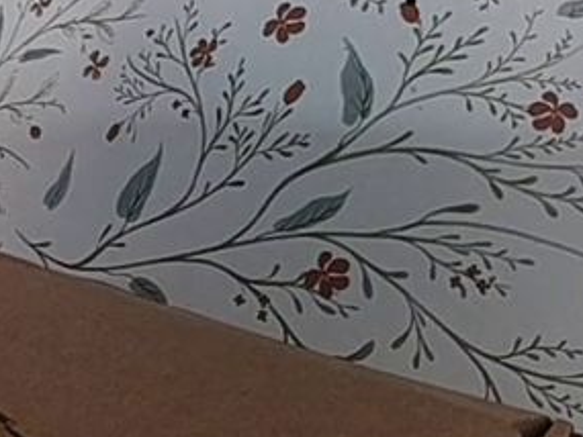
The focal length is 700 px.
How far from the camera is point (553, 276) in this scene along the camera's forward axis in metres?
0.194

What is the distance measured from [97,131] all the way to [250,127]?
76mm

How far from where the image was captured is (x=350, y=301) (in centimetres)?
22.2

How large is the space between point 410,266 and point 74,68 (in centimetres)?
18.0

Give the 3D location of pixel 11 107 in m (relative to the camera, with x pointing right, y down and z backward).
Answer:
(-0.136, -0.053, -0.317)

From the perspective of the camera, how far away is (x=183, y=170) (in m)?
0.261

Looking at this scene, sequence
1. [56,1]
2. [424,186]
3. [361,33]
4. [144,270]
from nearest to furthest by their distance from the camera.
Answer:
[424,186] → [361,33] → [144,270] → [56,1]

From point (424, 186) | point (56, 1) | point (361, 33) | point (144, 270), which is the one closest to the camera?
point (424, 186)

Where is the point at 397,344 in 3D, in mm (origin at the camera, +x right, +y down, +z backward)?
(33, 39, -212)

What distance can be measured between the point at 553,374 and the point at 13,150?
0.824 ft

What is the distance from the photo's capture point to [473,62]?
0.715 feet

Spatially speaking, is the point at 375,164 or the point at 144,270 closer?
the point at 375,164

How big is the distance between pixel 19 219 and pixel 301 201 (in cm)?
14.1

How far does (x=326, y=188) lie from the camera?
23.3 centimetres

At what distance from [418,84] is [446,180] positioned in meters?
0.035

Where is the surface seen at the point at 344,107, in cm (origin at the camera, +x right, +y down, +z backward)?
(1.8, -3.8, -23.6)

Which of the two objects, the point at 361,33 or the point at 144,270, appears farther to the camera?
the point at 144,270

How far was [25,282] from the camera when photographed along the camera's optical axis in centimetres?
17.8

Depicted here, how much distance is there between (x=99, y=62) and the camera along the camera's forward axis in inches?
11.58

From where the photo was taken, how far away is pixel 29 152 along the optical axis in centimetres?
30.4

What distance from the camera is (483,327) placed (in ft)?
0.659

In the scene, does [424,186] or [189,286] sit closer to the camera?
[424,186]

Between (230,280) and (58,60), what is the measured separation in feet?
0.473
